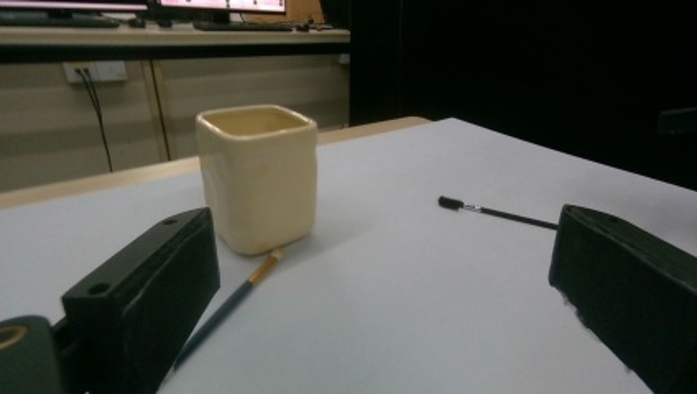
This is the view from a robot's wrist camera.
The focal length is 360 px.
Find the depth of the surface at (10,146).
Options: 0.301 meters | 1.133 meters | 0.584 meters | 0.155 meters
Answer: 1.133 meters
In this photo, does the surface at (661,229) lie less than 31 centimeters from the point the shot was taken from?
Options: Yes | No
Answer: No
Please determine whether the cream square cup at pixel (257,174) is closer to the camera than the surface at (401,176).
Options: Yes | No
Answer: Yes
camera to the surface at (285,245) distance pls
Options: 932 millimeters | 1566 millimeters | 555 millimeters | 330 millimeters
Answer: 330 millimeters
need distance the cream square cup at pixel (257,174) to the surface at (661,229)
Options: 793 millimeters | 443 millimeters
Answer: 443 millimeters
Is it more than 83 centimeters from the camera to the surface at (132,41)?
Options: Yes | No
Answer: Yes
